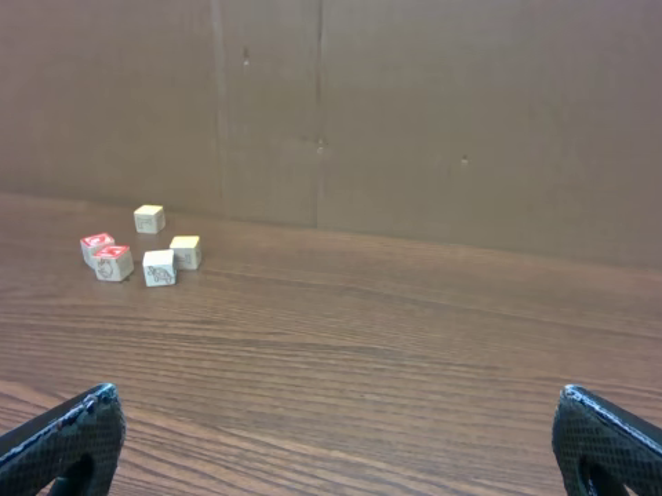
Is it pixel <490, 466> or pixel <604, 87> that's closer to the camera?
Answer: Pixel <490, 466>.
Could you estimate how far pixel <564, 37> is from the camera? Round it. Say it as you would aloud.
Answer: Forty-nine centimetres.
Pixel <98, 296> and pixel <517, 358>: distance? Round it. Say it as you would aloud.
Answer: Forty-two centimetres.
Distance of pixel <422, 256> from the lens? Round it. Say it as you would aloud.
Answer: Fifty-eight centimetres.
Check if pixel <626, 193> is closer to camera than pixel <517, 358>.
Answer: No.
